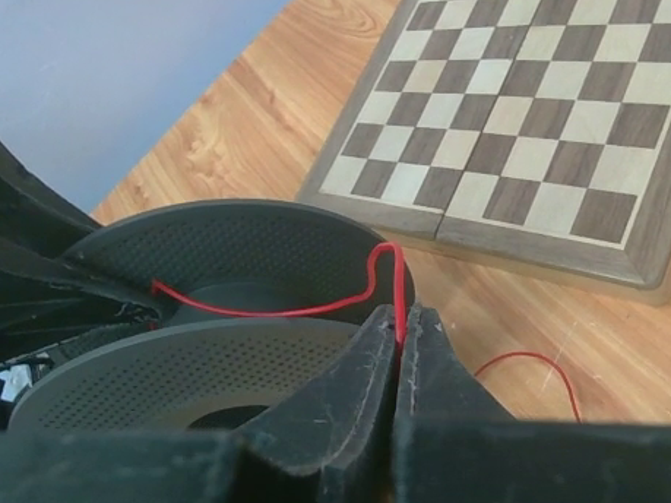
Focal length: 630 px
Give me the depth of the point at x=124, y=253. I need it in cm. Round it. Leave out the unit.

30

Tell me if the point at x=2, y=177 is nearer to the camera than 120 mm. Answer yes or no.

no

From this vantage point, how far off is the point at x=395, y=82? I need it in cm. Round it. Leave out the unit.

49

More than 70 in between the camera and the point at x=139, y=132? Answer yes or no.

no

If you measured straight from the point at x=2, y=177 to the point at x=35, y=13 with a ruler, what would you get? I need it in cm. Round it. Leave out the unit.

43

